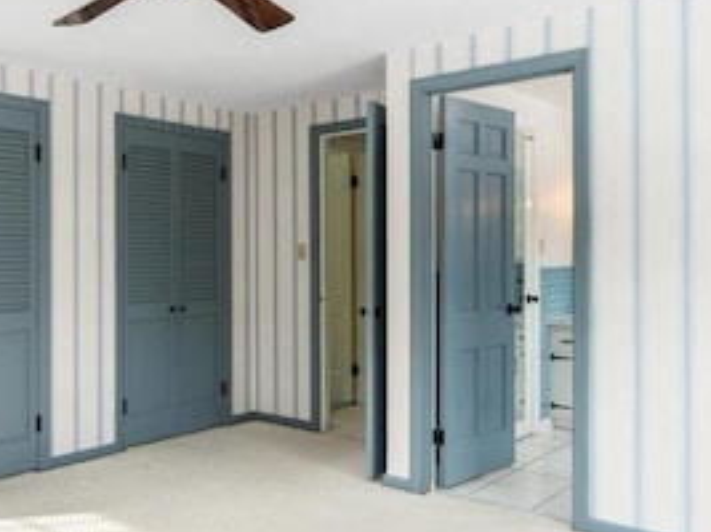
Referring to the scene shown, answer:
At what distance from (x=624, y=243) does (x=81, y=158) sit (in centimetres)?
300

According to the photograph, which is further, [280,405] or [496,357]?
[280,405]

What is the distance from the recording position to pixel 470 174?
14.4 feet

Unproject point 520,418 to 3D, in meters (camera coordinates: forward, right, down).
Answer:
(5.53, 1.06, 1.02)

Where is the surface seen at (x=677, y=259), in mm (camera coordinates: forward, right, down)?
(3422, 1270, -37)

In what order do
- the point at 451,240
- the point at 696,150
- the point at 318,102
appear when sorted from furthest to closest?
the point at 318,102, the point at 451,240, the point at 696,150

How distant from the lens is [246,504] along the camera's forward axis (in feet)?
12.6

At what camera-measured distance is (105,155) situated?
4.61 m

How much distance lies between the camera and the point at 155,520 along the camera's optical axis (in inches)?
139

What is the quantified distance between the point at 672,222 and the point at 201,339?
3.16 metres

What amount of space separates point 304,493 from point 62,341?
1.68 meters

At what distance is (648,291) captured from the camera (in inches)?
137

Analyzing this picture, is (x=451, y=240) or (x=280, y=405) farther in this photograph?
(x=280, y=405)

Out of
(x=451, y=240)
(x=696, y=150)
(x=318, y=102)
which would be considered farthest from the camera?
(x=318, y=102)

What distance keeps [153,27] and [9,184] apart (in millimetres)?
1358

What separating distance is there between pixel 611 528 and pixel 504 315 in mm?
1397

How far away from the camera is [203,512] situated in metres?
3.69

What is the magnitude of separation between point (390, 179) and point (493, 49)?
85cm

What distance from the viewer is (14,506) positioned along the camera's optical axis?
360cm

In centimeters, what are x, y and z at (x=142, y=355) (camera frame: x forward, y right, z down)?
(492, -143, 59)

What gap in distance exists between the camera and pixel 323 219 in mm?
5490

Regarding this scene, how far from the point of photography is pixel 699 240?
11.1 ft
